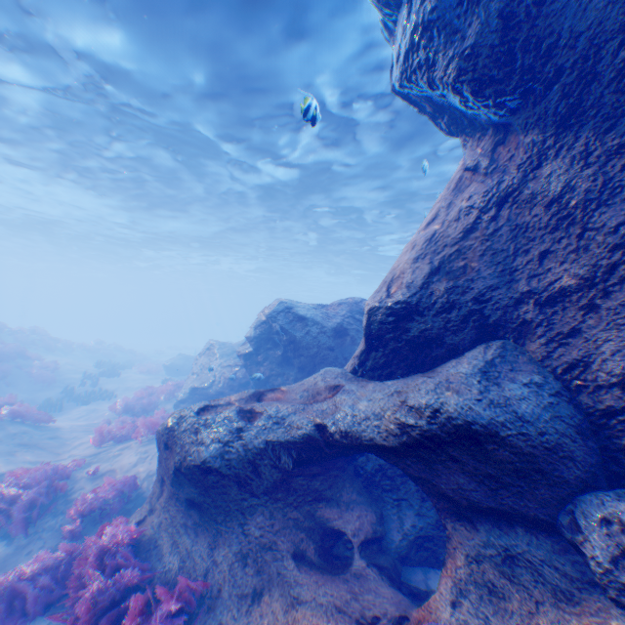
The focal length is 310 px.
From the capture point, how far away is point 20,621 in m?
5.16

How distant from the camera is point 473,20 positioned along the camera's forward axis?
158 inches

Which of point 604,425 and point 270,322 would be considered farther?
point 270,322

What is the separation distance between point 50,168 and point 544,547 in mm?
26050

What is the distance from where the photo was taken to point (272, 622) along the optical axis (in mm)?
4480

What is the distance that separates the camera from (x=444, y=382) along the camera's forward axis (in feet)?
14.0

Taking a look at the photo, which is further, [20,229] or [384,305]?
[20,229]

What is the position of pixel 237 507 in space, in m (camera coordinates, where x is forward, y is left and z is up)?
(5.28, 1.26, -3.29)

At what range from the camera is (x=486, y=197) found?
5.00 meters

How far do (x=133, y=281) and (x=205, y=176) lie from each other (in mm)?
66853

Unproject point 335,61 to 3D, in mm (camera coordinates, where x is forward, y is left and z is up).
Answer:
(9727, -714, 7827)

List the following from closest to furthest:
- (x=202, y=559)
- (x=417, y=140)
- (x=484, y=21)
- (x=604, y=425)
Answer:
(x=604, y=425), (x=484, y=21), (x=202, y=559), (x=417, y=140)

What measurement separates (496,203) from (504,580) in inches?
199

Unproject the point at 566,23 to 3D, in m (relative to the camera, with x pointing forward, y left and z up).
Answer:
(3.61, -2.94, 3.33)

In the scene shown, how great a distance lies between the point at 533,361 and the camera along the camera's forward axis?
13.7ft

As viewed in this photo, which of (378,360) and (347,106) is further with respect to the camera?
(347,106)

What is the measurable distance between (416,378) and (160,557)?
546cm

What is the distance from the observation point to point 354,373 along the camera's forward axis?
248 inches

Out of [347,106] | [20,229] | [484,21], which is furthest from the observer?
[20,229]

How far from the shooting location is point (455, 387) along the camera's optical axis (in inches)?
162

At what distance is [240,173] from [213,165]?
57.9 inches

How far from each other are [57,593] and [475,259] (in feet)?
29.8

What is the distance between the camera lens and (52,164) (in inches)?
707
